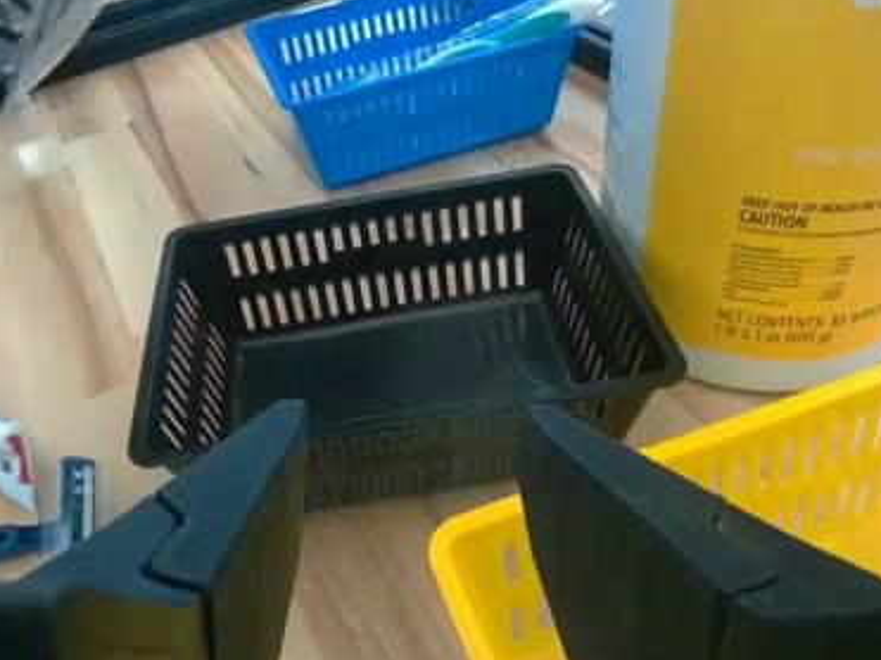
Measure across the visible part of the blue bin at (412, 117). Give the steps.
True size ~ 14.6 cm
Edge pixels: (286, 107), (578, 31)
Apparent size = sqrt((578 - 286)**2 + (107 - 31)**2) = 302 px
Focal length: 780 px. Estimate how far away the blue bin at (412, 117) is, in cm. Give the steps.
Distance = focal length * true size / apparent size = 780 * 14.6 / 302 = 37.7 cm
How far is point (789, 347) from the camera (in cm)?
24.6
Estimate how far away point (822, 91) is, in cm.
19.0
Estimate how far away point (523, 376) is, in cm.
28.1
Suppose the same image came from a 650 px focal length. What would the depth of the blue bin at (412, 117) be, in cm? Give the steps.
Distance = focal length * true size / apparent size = 650 * 14.6 / 302 = 31.4 cm
